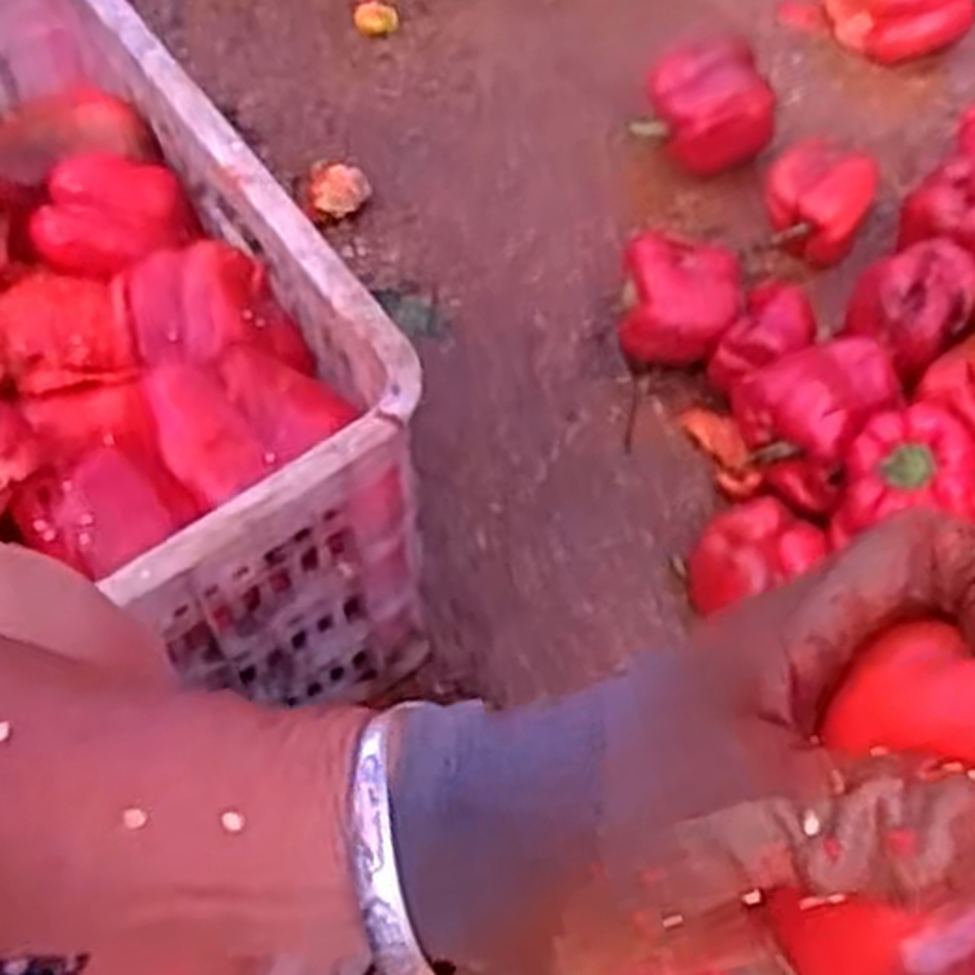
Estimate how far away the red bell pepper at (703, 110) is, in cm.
105.1
